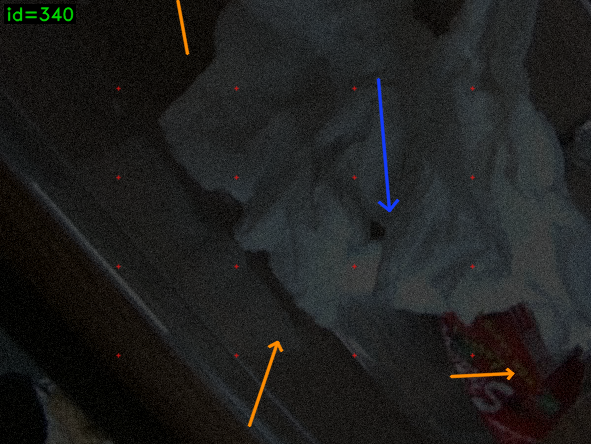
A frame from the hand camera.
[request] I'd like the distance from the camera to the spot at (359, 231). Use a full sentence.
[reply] The range from the camera to the spot at (359, 231) is 21.8 cm.
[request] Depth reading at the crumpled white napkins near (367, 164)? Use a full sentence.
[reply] The range from the camera to the crumpled white napkins near (367, 164) is 20.2 cm.
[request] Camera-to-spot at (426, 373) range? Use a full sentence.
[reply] The depth at the spot at (426, 373) is 27.5 cm.
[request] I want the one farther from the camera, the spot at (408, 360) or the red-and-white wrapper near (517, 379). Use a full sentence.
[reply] Out of the spot at (408, 360) and the red-and-white wrapper near (517, 379), the one further from the camera is the spot at (408, 360).
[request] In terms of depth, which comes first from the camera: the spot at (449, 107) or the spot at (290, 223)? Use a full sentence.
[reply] Between the spot at (449, 107) and the spot at (290, 223), the lens is nearest to the spot at (449, 107).
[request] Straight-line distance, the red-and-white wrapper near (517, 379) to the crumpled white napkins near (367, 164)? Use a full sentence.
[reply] Between the red-and-white wrapper near (517, 379) and the crumpled white napkins near (367, 164), the distance is 9.2 cm.
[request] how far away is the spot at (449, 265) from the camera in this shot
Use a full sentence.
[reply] Looking through the camera, the spot at (449, 265) is about 18.9 cm away.
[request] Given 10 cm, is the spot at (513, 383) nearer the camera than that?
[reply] No.
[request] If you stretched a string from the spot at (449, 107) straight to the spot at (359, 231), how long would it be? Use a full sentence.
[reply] In the real scene, the spot at (449, 107) and the spot at (359, 231) are separated by 6.0 cm, point to point.
